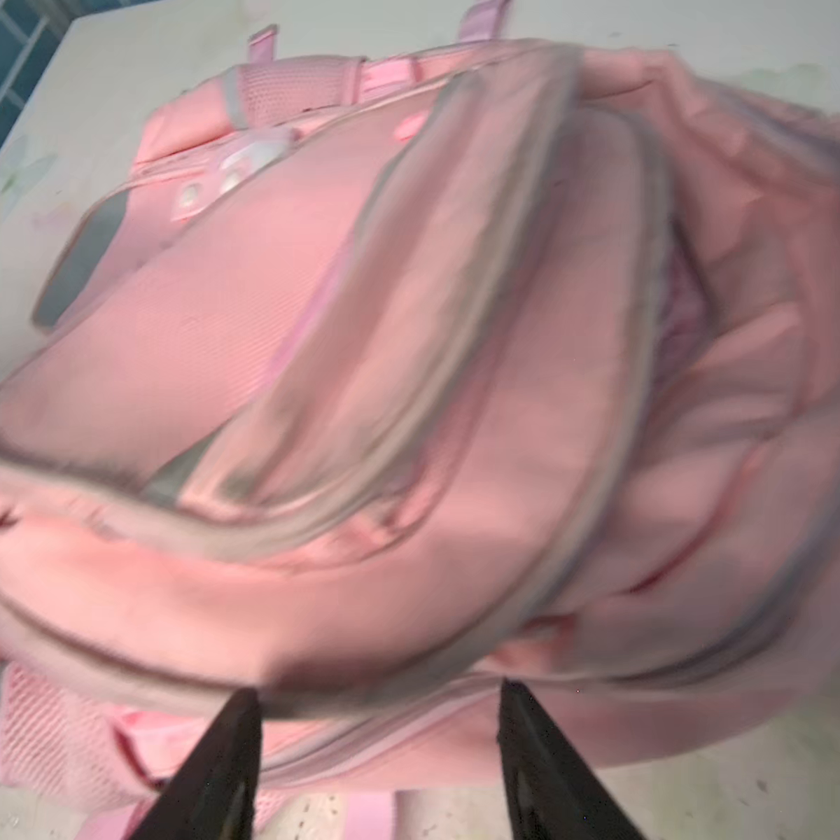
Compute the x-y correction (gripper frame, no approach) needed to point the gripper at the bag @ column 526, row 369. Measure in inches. 1.7 inches right, then 1.8 inches up
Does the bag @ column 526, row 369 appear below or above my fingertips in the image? above
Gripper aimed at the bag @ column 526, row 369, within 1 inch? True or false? false
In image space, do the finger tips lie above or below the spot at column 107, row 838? above
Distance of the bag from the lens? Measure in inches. about 5.0 inches
